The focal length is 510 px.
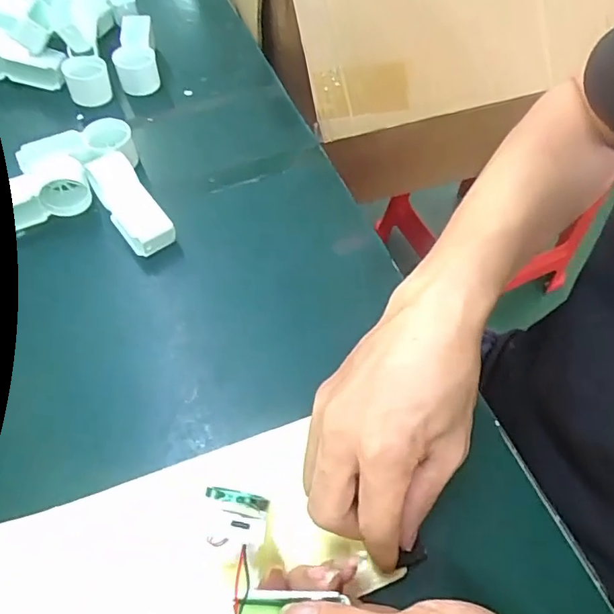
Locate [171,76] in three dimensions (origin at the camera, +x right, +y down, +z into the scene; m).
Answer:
(-0.148, -0.253, 0.559)

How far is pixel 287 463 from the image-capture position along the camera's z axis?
0.319 meters

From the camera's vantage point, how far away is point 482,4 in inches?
26.36

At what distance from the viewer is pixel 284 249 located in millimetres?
425

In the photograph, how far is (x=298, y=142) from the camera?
0.483 metres

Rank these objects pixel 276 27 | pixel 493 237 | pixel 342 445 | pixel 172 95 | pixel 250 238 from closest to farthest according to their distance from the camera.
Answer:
1. pixel 342 445
2. pixel 493 237
3. pixel 250 238
4. pixel 172 95
5. pixel 276 27

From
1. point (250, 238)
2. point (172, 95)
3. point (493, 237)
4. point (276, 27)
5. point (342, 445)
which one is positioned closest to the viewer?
point (342, 445)

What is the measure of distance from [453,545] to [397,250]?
1.060m

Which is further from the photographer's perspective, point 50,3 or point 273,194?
point 50,3

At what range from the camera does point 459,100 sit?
1.715ft

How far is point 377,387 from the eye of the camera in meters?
0.252

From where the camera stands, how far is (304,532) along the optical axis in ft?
0.969

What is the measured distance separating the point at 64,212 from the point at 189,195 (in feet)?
0.346

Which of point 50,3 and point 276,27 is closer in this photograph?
point 50,3

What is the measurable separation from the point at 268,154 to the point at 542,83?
561 millimetres

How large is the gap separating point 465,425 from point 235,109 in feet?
1.292

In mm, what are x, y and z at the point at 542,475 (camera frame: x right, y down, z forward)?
(158, 113, 341)

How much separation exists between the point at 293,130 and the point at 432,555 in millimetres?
382

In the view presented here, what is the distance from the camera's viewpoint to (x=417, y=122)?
0.525m

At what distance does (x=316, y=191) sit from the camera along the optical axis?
45.3 centimetres

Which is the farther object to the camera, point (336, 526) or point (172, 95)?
point (172, 95)

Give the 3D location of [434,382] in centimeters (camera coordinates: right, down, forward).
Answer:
(6.4, 3.8, 25.6)
